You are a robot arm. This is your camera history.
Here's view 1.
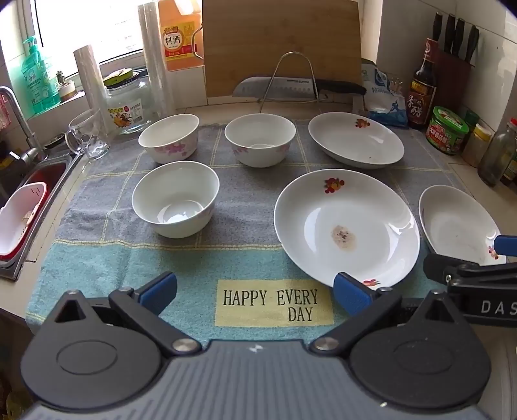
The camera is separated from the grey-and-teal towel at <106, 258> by 27.3cm.
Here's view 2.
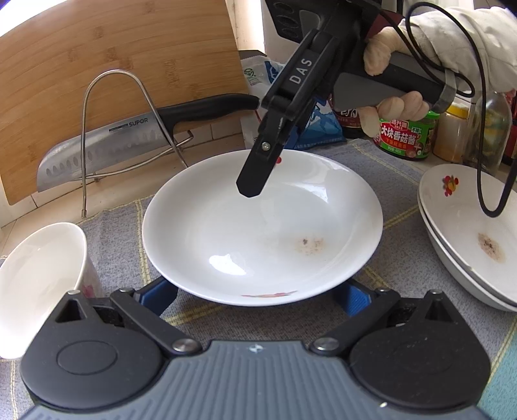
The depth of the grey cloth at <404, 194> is 23.0cm.
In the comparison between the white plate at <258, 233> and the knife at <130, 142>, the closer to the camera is the white plate.
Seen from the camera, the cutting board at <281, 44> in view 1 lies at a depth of 42.3cm.
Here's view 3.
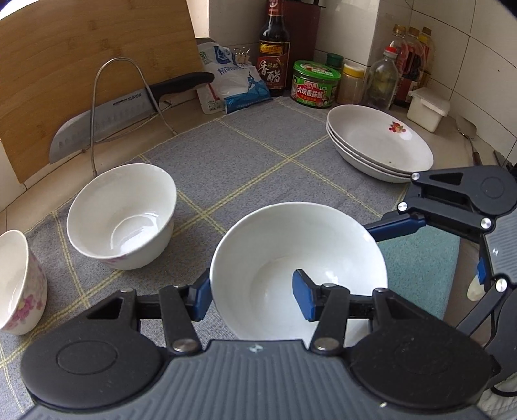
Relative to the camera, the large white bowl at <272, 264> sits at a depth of 18.1cm.
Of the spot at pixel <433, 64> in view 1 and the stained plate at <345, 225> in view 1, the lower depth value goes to the stained plate at <345, 225> in view 1.
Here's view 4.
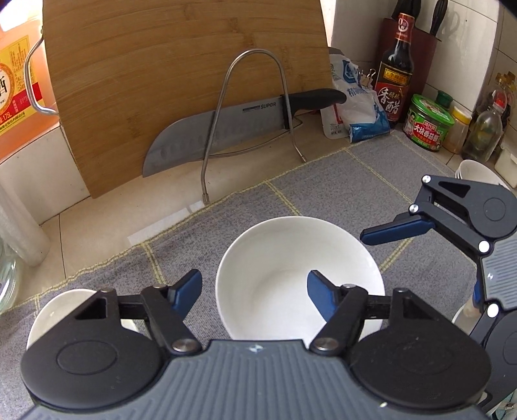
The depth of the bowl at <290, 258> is 19.3cm.
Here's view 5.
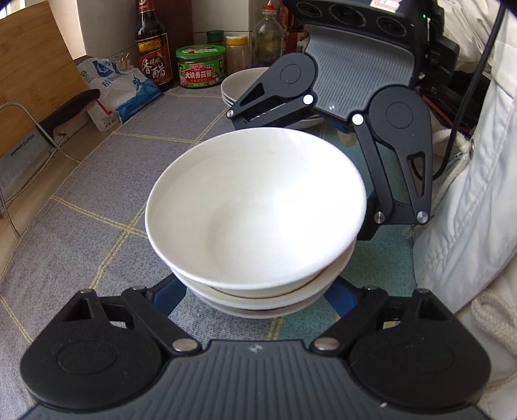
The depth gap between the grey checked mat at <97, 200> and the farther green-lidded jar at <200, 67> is 16.3cm.
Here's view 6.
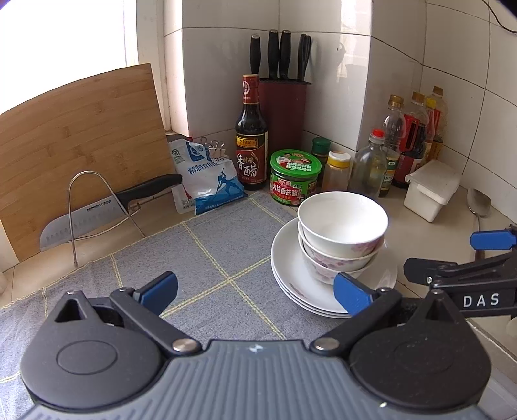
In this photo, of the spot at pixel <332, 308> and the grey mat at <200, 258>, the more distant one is the grey mat at <200, 258>.
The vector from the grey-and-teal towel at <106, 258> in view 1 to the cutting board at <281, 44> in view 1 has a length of 51.4cm.
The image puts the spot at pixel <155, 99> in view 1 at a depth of 48.6cm.
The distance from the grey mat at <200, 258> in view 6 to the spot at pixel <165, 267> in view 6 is 5.9cm.
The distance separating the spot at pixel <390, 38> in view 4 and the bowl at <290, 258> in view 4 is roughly 48.3cm.
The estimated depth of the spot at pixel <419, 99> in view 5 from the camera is 11.0cm.
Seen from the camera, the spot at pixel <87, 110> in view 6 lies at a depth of 31.2cm.
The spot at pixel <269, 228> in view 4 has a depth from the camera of 17.7cm.
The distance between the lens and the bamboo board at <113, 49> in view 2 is 20.4cm.
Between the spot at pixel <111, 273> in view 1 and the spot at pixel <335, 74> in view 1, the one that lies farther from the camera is the spot at pixel <335, 74> in view 1.
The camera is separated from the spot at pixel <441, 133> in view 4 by 34.9cm.
